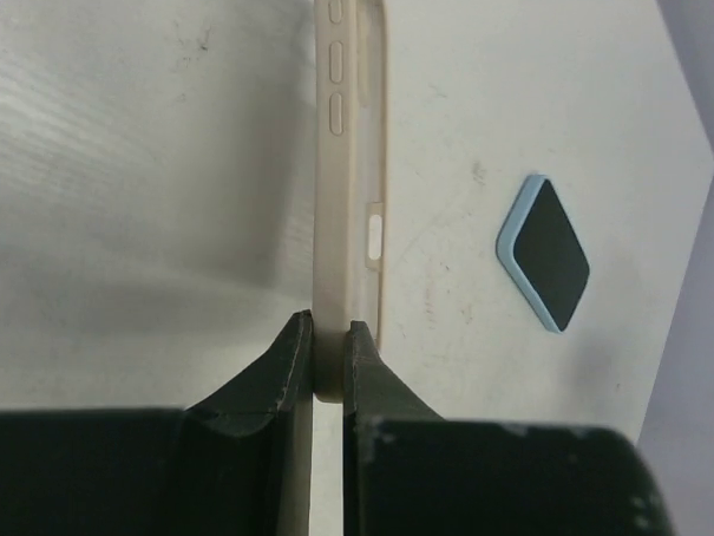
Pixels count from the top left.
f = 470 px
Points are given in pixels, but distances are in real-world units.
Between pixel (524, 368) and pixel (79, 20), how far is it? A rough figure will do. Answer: 39 cm
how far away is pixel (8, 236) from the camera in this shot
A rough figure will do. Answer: 14 cm
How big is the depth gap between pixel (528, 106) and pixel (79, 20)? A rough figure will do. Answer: 19 cm
